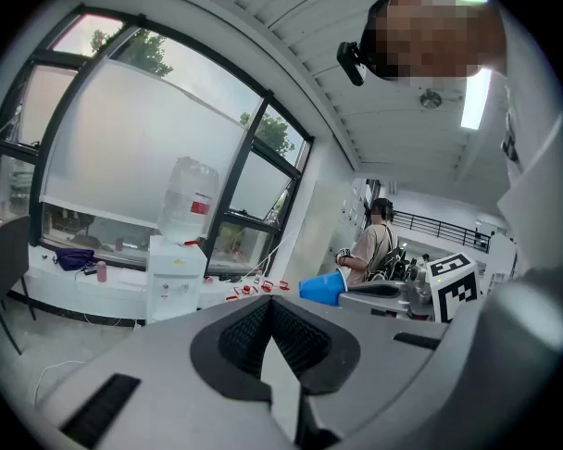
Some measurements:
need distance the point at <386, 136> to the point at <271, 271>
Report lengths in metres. 2.604
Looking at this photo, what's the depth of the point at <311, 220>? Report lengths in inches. 65.4
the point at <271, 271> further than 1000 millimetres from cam Yep.
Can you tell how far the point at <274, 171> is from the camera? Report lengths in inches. 67.3
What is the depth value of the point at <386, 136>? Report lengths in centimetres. 161.8
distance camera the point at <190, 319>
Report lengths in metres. 0.062
